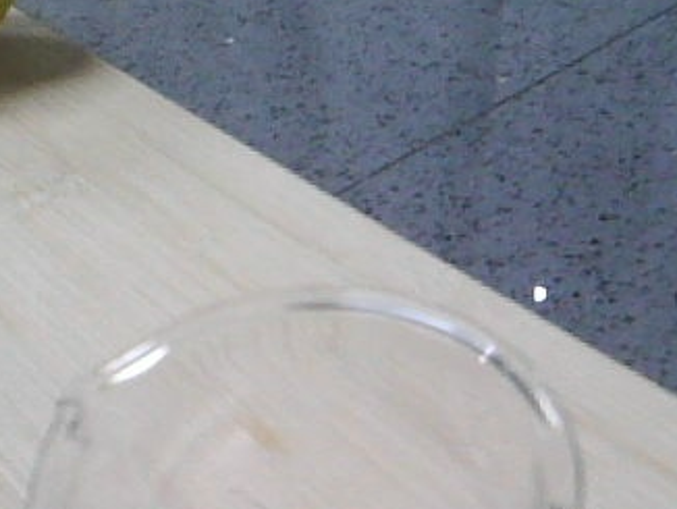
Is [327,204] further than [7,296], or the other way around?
[327,204]

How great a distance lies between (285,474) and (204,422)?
1.6cm

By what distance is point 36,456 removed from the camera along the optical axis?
6.75 inches

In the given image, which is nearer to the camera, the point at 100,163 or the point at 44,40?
the point at 100,163

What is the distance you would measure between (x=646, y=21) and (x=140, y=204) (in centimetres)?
19.3

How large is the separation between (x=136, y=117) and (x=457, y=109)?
93 millimetres

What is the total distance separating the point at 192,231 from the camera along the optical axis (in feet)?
0.73

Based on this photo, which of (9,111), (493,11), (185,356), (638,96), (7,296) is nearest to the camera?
(185,356)

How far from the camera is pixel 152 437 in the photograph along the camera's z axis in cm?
11.0

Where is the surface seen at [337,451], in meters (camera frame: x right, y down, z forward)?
(0.000, 0.024, 0.120)

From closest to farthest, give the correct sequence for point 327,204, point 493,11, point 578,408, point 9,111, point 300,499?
point 300,499, point 578,408, point 327,204, point 9,111, point 493,11

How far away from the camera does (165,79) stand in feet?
1.06

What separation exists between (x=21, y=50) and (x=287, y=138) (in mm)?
81

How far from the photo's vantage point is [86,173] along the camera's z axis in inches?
9.55

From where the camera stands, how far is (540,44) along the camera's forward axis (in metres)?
0.33

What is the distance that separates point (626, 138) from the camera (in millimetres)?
281

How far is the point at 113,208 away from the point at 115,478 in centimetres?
13.2

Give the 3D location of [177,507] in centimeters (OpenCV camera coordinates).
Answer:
(-1.9, 3.0, 12.0)

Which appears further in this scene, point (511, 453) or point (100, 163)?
point (100, 163)

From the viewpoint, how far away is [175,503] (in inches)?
4.69

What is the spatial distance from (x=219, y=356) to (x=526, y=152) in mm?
186

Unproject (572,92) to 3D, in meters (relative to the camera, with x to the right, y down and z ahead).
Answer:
(0.068, -0.047, 0.304)

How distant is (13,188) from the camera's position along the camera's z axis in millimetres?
238
